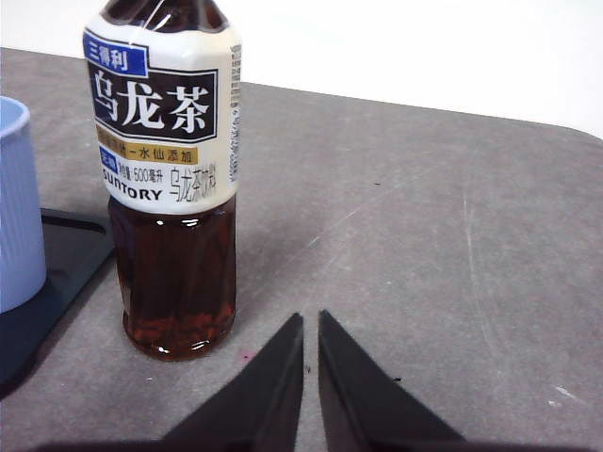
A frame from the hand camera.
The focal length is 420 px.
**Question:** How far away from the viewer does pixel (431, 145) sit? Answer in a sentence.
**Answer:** I'd say 56 centimetres.

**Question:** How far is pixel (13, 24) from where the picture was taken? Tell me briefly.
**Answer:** 63 centimetres or so.

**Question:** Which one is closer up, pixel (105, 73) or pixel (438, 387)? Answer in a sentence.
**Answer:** Pixel (105, 73) is nearer.

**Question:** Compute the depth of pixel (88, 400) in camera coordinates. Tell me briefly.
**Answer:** Somewhere near 21 centimetres.

